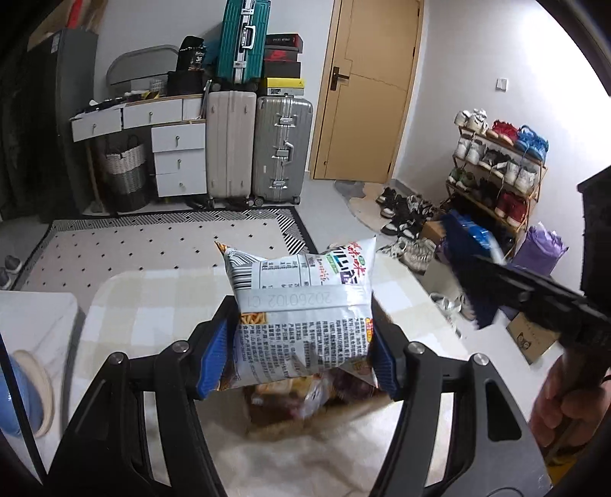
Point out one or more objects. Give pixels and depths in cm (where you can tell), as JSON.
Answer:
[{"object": "blue pack", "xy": [481, 236]}, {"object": "shoe rack", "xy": [497, 164]}, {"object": "door", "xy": [366, 88], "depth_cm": 210.3}, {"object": "checked cloth", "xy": [153, 302], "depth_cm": 44.2}, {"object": "silver-white noodle snack bag", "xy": [301, 306], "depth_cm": 9.9}, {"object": "patterned rug", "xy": [153, 237], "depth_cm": 153.1}]

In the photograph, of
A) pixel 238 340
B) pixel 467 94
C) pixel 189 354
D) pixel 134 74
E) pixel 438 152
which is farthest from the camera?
pixel 438 152

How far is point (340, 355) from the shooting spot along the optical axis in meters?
0.092

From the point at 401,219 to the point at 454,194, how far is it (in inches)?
24.53

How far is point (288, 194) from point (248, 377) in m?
1.997

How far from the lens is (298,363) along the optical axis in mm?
95

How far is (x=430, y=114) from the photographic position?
7.163 feet

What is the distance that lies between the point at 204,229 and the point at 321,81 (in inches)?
72.00

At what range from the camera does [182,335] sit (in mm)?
395

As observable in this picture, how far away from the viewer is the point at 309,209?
2148 millimetres

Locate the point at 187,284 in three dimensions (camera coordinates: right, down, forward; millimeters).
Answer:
(-267, 98, 506)

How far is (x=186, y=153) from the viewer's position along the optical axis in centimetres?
157.7

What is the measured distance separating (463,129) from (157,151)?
2.601 meters

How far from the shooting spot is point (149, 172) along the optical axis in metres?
1.725

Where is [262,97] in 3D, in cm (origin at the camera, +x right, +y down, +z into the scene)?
(-28.2, -110.1, 151.1)

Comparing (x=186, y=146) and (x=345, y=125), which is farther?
(x=345, y=125)

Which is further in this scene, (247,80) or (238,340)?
(247,80)

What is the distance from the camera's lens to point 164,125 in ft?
4.616
